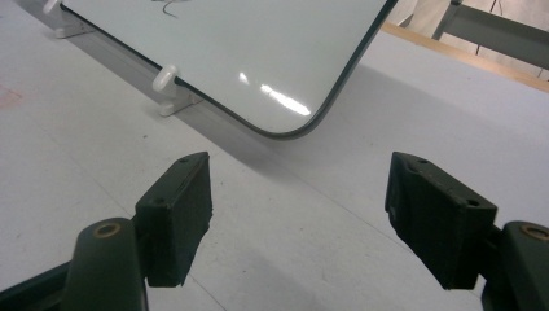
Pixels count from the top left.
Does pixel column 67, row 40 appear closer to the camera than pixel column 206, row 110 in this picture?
No

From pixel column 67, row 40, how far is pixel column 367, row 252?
Approx. 340 millimeters

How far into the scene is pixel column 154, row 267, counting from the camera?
Approx. 70 millimeters

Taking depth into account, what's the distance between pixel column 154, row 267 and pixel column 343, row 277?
Approx. 118 millimeters

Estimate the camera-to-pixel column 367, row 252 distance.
Approx. 168 millimeters

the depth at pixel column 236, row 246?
Approx. 162 millimeters

